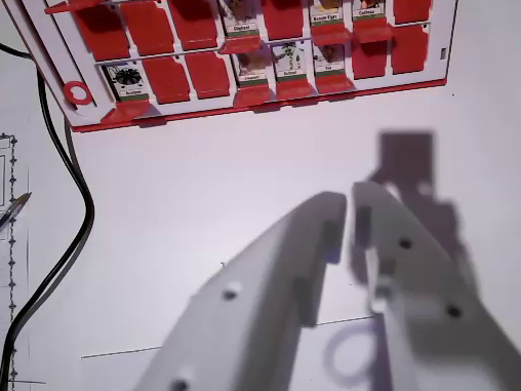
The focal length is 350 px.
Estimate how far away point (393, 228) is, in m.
0.08
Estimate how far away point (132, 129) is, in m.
0.30
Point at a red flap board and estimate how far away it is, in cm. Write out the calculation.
Location: (432, 37)
Endpoints: (22, 27), (454, 27)
Span in the image = 454 - 22 = 432 px
True span ≈ 30.4 cm
Depth = focal length * true span / span in the image = 350 * 30.4 / 432 = 24.6 cm
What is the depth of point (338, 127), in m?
0.30
